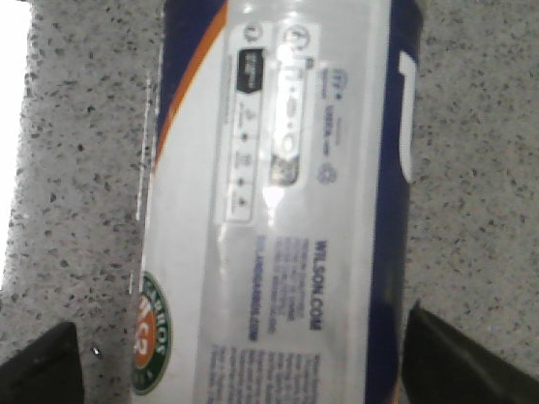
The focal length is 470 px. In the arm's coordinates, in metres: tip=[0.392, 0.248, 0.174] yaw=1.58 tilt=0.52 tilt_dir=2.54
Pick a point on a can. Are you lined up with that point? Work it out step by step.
Can: at (268, 326)
Going straight down, the gripper lands at: (243, 350)
Offset right in the image ≈ -0.005 m (measured parallel to the ground, though from here the point appears right of the landing spot)
Offset up in the image ≈ 0.011 m
Image right, in the arm's axes = (cos(yaw), sin(yaw)) = (cos(1.58), sin(1.58)) = (-0.009, 1.000)
Image up, in the arm's axes = (-sin(yaw), cos(yaw)) = (-1.000, -0.009)
Move = offset right × image right + offset up × image up = -0.005 × (-0.009, 1.000) + 0.011 × (-1.000, -0.009) = (-0.011, -0.005) m
Goal = tip + move = (0.392, 0.248) + (-0.011, -0.005) = (0.381, 0.243) m
Length of the move = √((-0.011)² + (-0.005)²) = 0.012 m
Lined up (within 0.02 m)? 0.012 < 0.02, so yes
